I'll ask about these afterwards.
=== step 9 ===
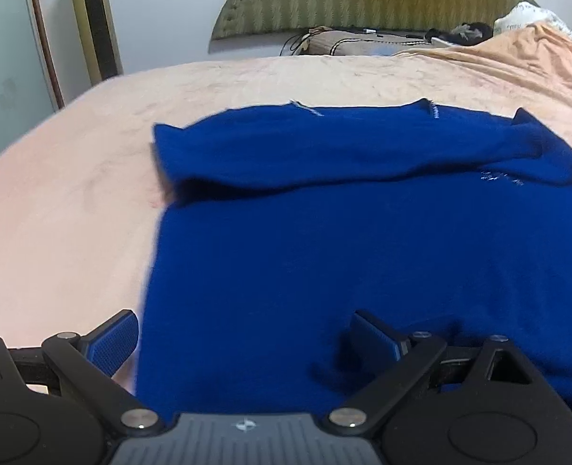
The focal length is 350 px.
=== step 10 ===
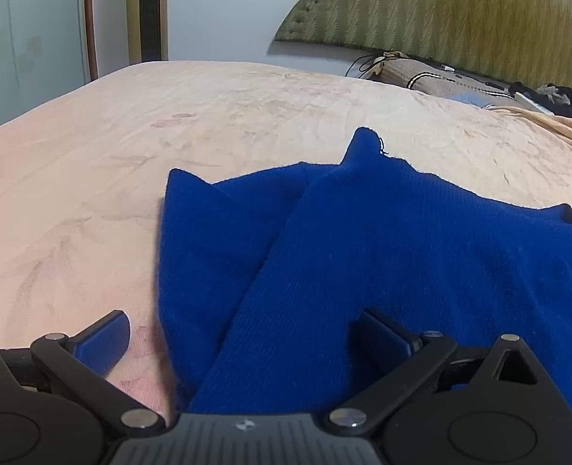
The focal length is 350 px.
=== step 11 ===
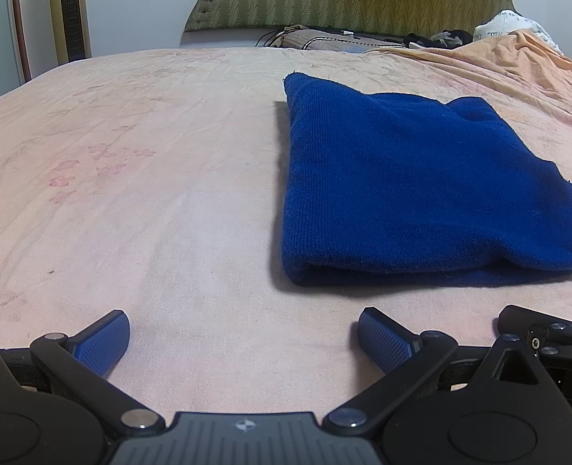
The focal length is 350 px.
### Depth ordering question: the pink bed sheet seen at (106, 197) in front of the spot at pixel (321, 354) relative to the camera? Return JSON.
{"result": false}

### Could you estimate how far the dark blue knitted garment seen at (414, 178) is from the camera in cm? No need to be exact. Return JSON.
{"result_cm": 20}

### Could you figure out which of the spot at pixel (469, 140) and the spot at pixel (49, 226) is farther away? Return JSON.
{"result": "spot at pixel (469, 140)"}

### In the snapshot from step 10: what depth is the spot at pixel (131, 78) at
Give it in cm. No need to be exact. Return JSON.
{"result_cm": 47}

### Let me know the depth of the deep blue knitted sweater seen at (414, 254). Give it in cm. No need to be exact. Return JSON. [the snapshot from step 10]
{"result_cm": 18}

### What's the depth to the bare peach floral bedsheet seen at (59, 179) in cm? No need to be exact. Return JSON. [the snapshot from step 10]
{"result_cm": 22}

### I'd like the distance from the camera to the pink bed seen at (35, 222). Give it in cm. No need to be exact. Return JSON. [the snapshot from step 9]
{"result_cm": 26}

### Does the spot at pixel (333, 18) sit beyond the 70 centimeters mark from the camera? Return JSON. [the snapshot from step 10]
{"result": true}

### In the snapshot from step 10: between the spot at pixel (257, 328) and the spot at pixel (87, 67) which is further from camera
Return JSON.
{"result": "spot at pixel (87, 67)"}

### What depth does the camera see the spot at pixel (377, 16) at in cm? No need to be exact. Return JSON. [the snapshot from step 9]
{"result_cm": 138}

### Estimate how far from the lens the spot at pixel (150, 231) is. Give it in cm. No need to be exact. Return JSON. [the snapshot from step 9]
{"result_cm": 24}

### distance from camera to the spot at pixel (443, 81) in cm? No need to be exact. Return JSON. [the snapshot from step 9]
{"result_cm": 56}

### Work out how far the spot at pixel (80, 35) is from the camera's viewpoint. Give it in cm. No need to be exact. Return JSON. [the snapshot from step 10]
{"result_cm": 105}

